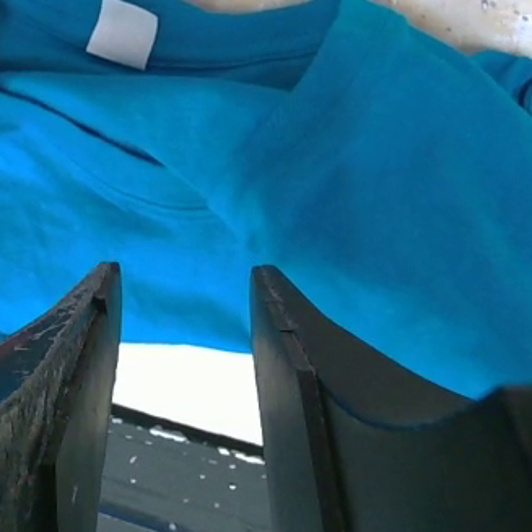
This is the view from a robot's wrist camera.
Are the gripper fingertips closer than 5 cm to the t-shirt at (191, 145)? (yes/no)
No.

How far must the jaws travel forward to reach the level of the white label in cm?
13.1 cm.

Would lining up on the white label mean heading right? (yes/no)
No.

